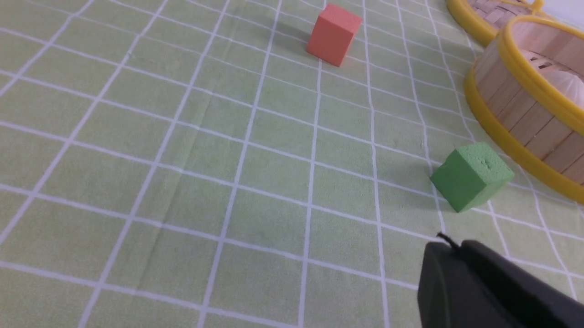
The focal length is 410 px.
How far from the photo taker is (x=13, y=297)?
0.572 ft

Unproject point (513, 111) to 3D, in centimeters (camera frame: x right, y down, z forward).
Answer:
(19.3, -5.1, 36.5)

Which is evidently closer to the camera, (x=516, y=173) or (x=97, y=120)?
(x=97, y=120)

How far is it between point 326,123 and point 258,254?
0.134 meters

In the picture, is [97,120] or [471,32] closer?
[97,120]

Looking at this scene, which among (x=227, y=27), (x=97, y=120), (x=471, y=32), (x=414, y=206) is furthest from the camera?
(x=471, y=32)

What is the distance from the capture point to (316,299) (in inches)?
8.59

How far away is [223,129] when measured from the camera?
28.2cm

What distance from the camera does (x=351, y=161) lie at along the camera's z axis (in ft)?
0.989

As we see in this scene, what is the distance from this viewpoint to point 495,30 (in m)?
0.525

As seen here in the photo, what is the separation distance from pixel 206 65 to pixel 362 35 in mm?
195

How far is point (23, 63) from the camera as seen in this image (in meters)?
0.264

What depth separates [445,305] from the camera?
3.49 inches

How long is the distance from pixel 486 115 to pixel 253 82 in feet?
0.730

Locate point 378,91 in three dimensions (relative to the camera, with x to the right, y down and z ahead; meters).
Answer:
(0.077, -0.071, 0.378)

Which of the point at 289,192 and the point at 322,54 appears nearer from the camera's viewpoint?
the point at 289,192

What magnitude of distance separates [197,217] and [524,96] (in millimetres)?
294

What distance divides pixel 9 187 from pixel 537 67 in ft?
1.677

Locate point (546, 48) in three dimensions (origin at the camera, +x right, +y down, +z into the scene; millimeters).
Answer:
(295, -142, 484)

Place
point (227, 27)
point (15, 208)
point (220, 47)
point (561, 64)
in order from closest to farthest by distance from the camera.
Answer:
point (15, 208) < point (220, 47) < point (227, 27) < point (561, 64)

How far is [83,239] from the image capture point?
0.659 ft

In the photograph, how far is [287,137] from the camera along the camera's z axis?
0.973 ft

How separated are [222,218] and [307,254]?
0.052 m
